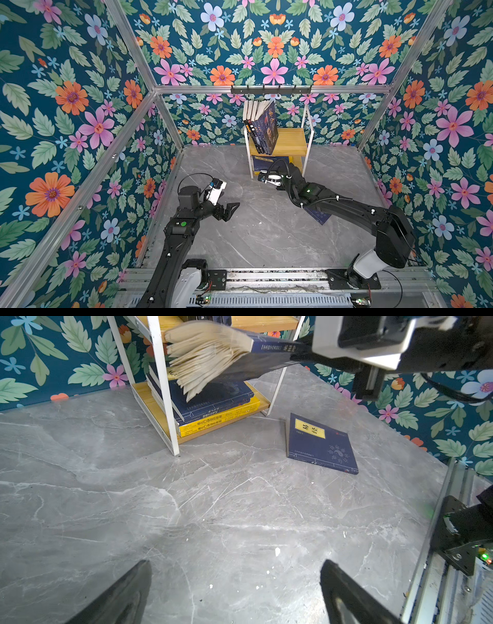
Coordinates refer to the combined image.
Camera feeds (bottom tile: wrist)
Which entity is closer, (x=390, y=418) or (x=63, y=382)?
(x=63, y=382)

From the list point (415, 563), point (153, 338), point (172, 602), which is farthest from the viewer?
point (415, 563)

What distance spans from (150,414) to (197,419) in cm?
11.8

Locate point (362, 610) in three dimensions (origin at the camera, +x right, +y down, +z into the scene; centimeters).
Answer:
(4.7, 4.8, 6.3)

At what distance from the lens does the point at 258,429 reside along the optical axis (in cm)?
46.2

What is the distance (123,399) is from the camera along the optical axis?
0.425 m

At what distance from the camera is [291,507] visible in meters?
0.347

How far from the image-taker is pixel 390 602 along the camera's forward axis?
28.6cm

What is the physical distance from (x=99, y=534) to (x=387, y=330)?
0.372m

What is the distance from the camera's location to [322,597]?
271 mm

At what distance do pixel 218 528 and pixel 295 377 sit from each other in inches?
24.79

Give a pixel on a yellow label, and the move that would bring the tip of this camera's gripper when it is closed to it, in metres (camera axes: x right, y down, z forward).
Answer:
[310,428], offset (0.205, -0.161, 0.381)

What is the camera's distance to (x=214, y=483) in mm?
346

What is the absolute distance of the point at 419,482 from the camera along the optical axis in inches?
18.39

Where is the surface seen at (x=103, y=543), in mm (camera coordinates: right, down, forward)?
(-197, 100, 255)

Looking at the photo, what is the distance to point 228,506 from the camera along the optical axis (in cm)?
32.4

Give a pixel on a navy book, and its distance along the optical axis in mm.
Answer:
(229,353), 162 mm

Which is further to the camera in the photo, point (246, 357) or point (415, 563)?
point (415, 563)

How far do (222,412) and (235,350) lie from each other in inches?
8.38
